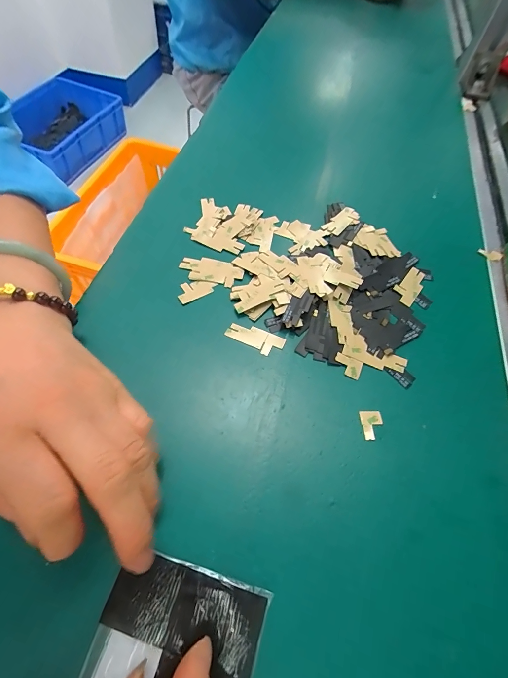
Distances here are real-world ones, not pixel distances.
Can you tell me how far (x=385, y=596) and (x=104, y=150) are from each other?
182.4 cm

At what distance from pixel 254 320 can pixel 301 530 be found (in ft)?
1.196

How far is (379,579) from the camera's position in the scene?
1.352ft

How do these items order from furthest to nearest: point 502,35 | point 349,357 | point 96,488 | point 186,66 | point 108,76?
1. point 108,76
2. point 186,66
3. point 502,35
4. point 349,357
5. point 96,488

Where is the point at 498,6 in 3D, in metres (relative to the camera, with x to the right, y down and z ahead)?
(0.273, -0.371, 0.370)

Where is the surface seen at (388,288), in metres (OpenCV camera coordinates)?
(0.105, -0.039, 0.258)

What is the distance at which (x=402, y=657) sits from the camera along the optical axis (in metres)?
0.370

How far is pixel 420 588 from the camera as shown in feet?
1.295

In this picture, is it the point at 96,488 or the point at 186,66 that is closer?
the point at 96,488

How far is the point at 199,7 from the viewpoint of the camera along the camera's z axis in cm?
75.5

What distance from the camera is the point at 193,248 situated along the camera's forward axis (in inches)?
10.68

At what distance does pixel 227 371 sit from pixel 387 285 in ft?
0.786

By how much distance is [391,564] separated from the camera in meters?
0.413

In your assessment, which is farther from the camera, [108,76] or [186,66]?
[108,76]

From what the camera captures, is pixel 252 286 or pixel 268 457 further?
pixel 268 457

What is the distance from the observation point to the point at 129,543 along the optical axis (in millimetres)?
135

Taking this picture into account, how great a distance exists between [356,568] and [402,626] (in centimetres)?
7.0

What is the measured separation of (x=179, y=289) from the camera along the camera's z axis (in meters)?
0.250

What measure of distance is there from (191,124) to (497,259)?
1092 mm

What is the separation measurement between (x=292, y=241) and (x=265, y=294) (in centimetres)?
6.8

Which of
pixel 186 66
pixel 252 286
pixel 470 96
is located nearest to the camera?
pixel 252 286

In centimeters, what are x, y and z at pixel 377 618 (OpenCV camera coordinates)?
(14.8, 33.5, 39.7)

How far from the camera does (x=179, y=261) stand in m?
0.263
